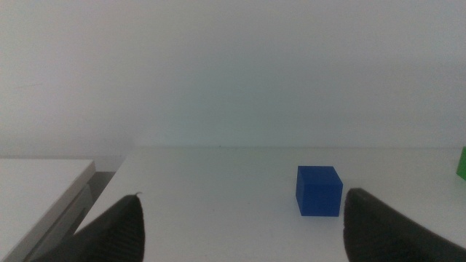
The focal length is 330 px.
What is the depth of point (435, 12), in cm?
56.2
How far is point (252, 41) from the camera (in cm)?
58.0
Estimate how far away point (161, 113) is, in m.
0.630
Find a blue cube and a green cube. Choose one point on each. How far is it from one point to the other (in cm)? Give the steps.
Blue cube: at (319, 191), depth ≈ 43.5 cm
Green cube: at (461, 161), depth ≈ 54.5 cm
Gap in the image plane ≈ 26.5 cm
Depth gap = 54.5 - 43.5 = 11.0 cm
Total distance = sqrt(gap in the image plane^2 + depth gap^2) = sqrt(26.5^2 + 11.0^2) = 28.7 cm
